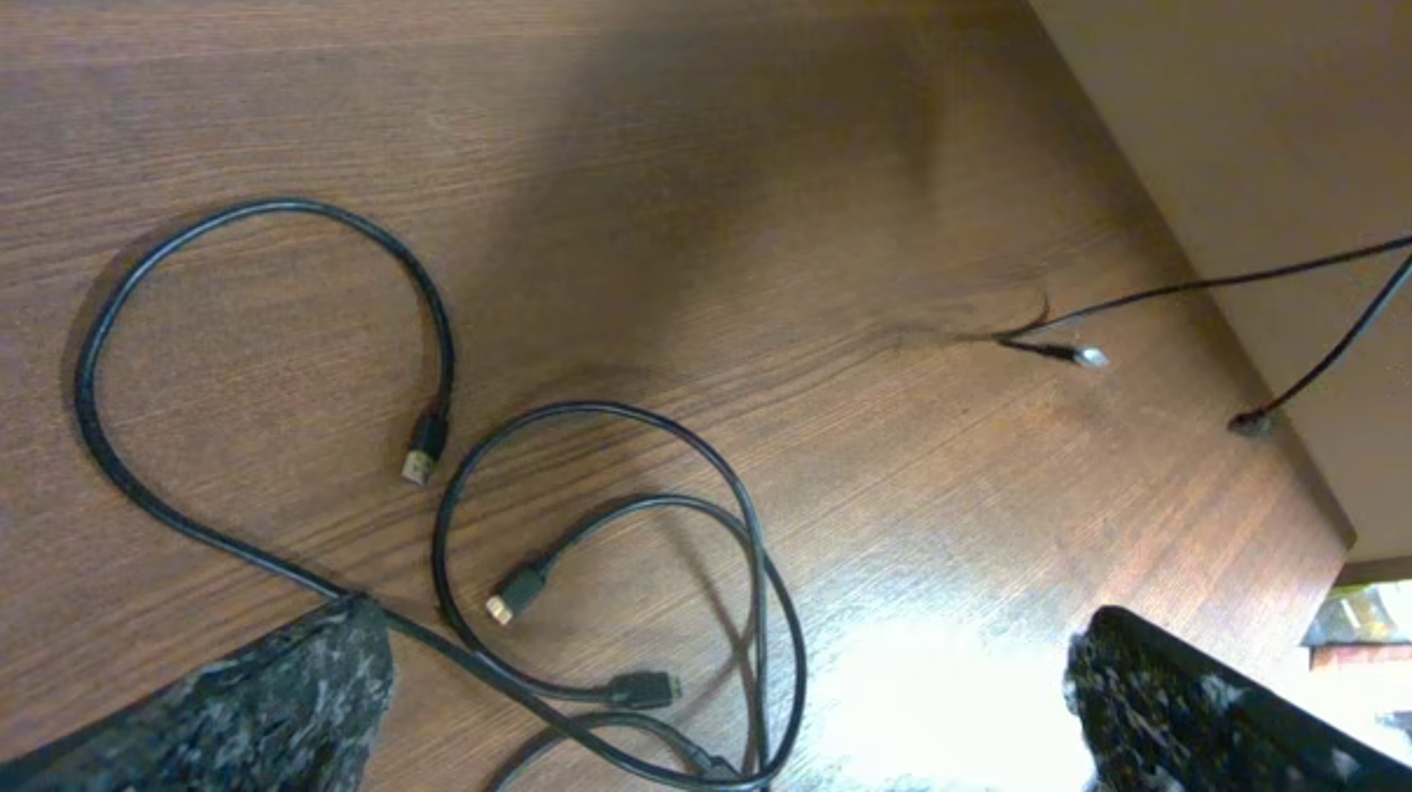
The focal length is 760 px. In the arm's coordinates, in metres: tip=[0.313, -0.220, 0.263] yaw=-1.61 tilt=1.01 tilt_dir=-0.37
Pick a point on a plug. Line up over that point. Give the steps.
Plug: at (641, 690)
Going straight down, the gripper lands at: (432, 718)
Offset right in the image ≈ 0.091 m
Offset up in the image ≈ 0.016 m
Image right, in the arm's axes = (cos(yaw), sin(yaw)) = (cos(-1.61), sin(-1.61)) = (-0.039, -0.999)
Image up, in the arm's axes = (-sin(yaw), cos(yaw)) = (0.999, -0.039)
Move = offset right · image right + offset up · image up = 0.091 · (-0.039, -0.999) + 0.016 · (0.999, -0.039) = (0.012, -0.092) m
Goal = tip + move = (0.313, -0.220) + (0.012, -0.092) = (0.325, -0.312) m
Distance to move = √(0.012² + (-0.092)²) = 0.093 m
Lined up before the move (within 0.02 m)? 0.093 ≥ 0.02, so no
